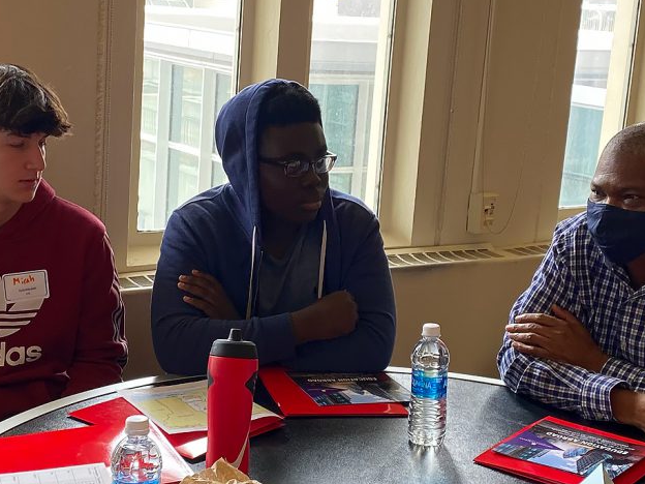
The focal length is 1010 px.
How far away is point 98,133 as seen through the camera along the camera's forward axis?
2594 millimetres

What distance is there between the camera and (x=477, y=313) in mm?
3320

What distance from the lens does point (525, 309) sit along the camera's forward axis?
2.21m

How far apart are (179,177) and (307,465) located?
5.08 ft

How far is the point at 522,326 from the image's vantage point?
213 cm

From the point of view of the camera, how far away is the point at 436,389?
1729mm

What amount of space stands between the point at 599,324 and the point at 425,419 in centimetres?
63

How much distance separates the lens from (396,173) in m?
3.28

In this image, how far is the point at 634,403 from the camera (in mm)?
1832

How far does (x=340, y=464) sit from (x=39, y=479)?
0.45m

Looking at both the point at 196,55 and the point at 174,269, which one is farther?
the point at 196,55

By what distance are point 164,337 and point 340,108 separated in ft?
4.32

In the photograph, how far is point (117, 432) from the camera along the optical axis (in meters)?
1.66

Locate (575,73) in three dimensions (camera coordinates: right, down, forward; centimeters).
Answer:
(90, -60, 355)

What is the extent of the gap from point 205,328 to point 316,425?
42 cm

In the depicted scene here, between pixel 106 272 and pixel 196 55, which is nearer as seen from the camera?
pixel 106 272

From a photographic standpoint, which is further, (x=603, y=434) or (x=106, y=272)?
(x=106, y=272)

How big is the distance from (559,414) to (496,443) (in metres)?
0.25

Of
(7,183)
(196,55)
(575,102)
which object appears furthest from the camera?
(575,102)

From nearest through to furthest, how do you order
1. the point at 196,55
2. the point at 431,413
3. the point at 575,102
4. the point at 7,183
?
the point at 431,413
the point at 7,183
the point at 196,55
the point at 575,102

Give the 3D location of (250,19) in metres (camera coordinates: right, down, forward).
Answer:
(-0.21, -0.64, 2.91)

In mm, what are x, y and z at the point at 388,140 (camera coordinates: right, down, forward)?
(211, -327, 3229)

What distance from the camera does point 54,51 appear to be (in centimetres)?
247
